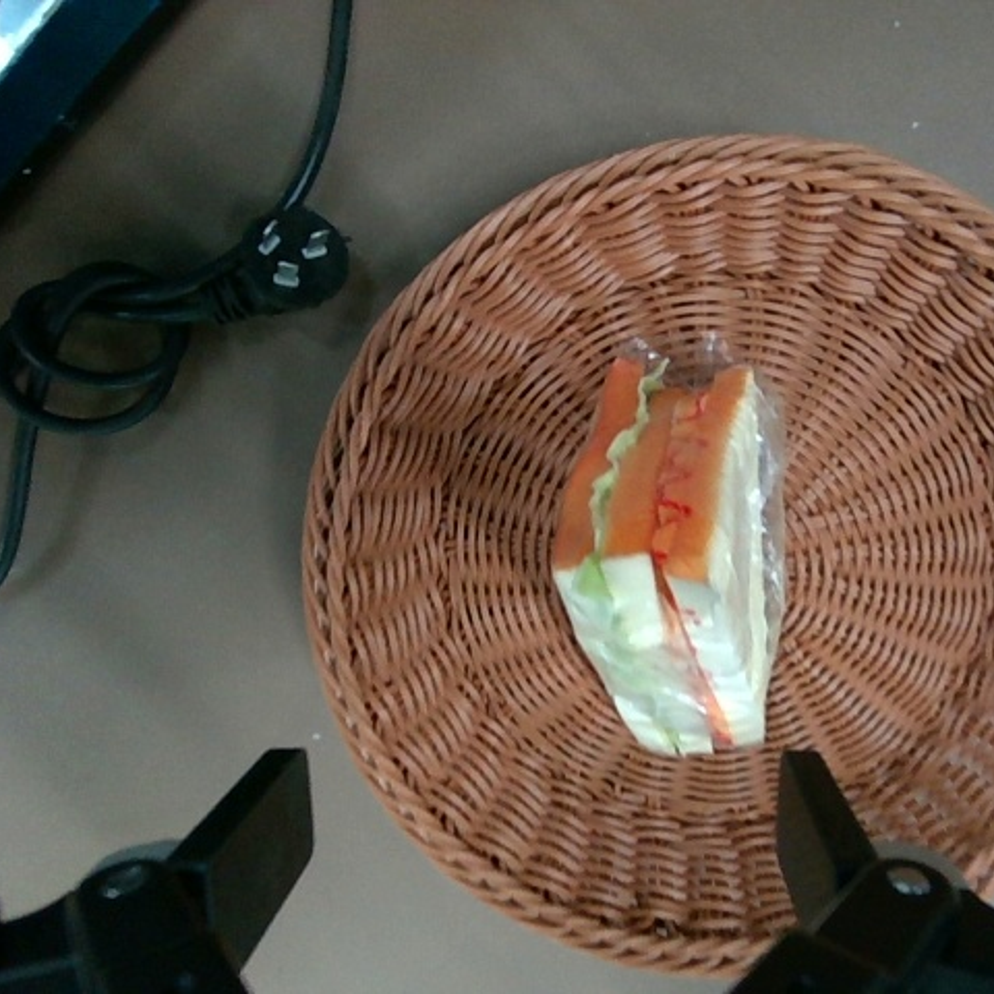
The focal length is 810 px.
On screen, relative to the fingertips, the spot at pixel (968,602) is higher.
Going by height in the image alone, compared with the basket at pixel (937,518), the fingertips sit lower.
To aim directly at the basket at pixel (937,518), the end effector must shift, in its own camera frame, up.
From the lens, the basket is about 0.303 m away.
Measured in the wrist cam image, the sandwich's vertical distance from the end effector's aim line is 0.035 m up.
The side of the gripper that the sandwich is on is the right.
